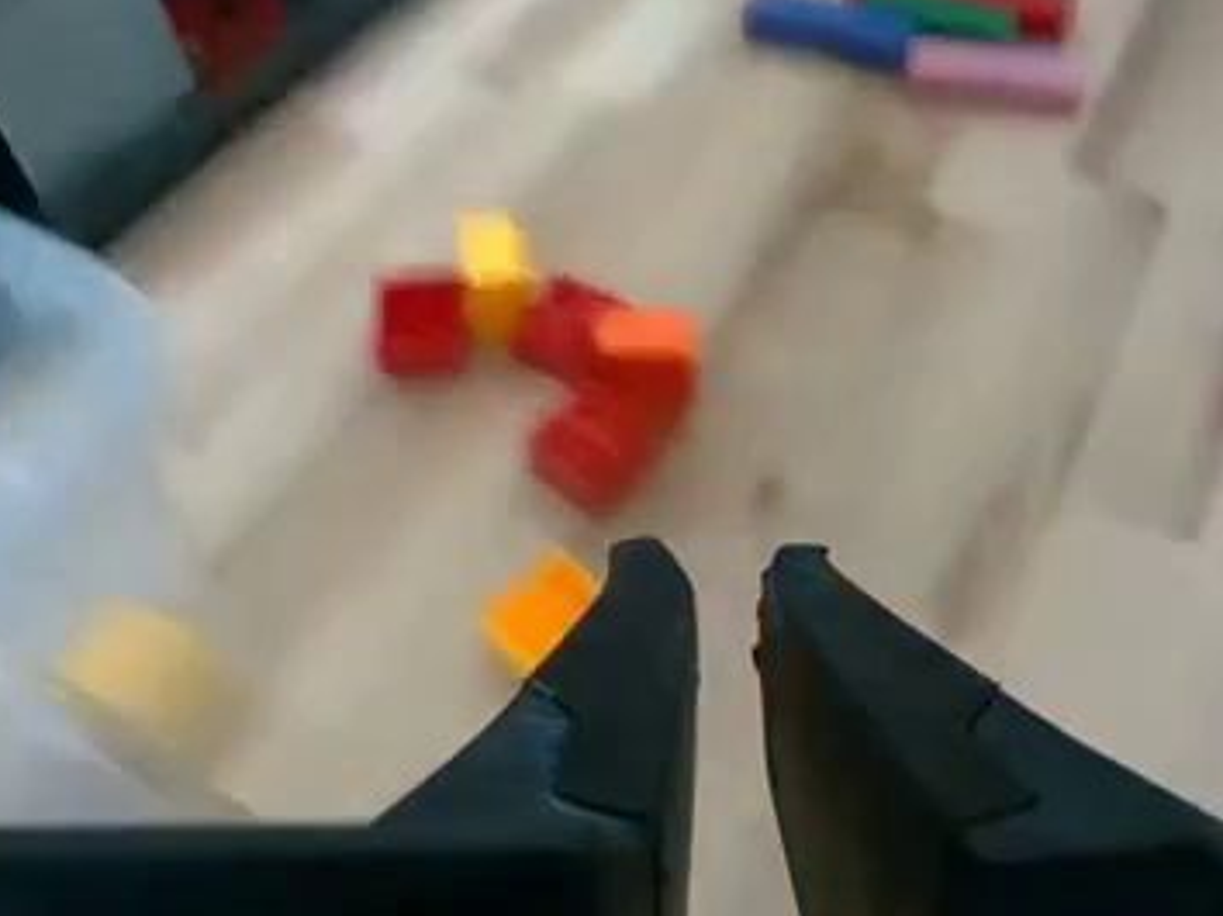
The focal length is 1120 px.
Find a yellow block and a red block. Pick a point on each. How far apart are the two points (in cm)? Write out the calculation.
Yellow block: at (537, 610), depth ~ 31.9 cm
Red block: at (423, 337), depth ~ 38.5 cm
Gap in the image plane ~ 9.3 cm
Depth gap = 38.5 - 31.9 = 6.6 cm
Total distance = sqrt(gap in the image plane**2 + depth gap**2) = sqrt(9.3**2 + 6.6**2) = 11.4 cm
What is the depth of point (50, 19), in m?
2.073
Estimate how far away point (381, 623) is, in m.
0.343
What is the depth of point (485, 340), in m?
0.406
